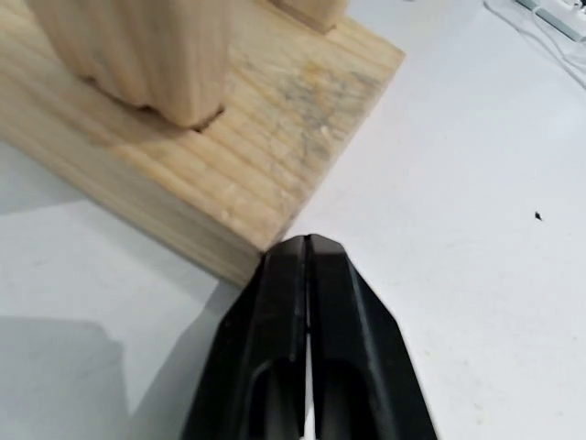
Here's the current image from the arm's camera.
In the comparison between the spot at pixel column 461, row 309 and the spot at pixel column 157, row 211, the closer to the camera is the spot at pixel column 157, row 211.
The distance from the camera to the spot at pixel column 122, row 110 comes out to 8.4 centimetres.
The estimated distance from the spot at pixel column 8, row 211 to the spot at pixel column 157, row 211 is 4.9 centimetres.
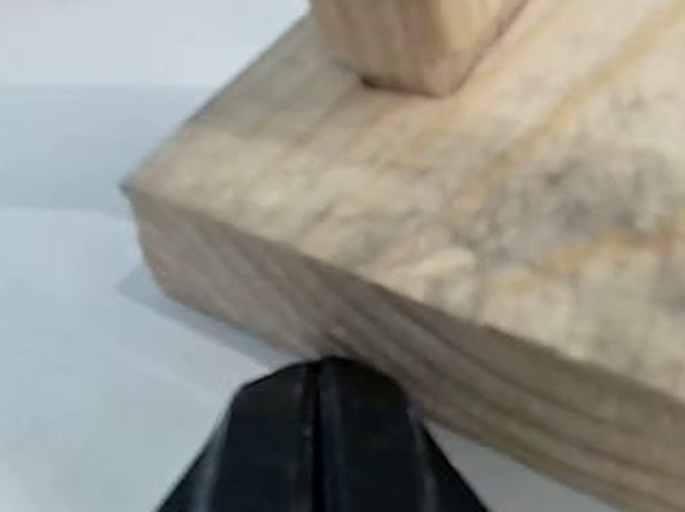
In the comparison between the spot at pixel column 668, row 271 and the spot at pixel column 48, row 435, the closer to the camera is the spot at pixel column 668, row 271.
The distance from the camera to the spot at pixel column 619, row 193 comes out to 7.8 centimetres.
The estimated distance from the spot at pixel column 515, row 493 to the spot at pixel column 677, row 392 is 2.3 centimetres.
